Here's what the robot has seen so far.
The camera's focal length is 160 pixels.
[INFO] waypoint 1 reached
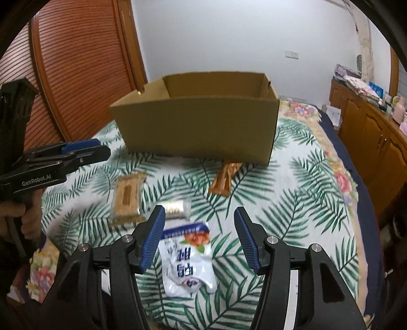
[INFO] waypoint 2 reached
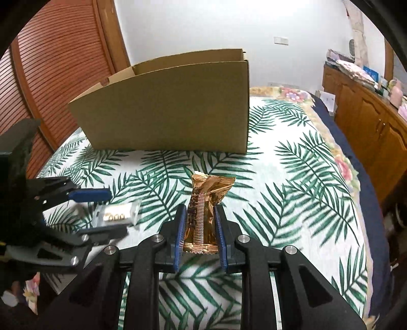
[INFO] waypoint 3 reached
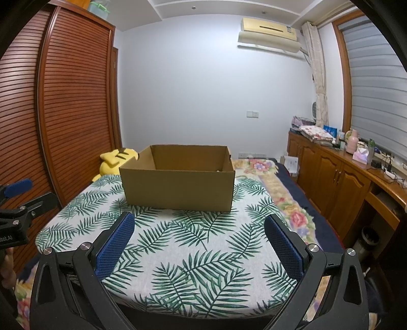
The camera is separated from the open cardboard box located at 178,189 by fifteen inches.
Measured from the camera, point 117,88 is seventy-seven inches away.
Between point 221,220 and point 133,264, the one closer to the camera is point 133,264.
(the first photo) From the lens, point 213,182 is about ten inches away.
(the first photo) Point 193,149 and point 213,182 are three inches apart.
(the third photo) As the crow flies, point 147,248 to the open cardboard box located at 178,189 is seven inches.
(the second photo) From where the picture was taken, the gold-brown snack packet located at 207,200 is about five inches away.
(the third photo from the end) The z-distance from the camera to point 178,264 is six inches.
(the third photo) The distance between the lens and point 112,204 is seventeen inches.
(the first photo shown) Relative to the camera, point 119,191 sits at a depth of nine inches.
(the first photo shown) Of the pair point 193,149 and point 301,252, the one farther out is point 193,149.
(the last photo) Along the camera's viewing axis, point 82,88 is thirty inches out.
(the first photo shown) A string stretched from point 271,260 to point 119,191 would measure nine inches.
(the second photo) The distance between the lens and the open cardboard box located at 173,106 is seven inches.
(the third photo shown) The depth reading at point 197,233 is fourteen inches.
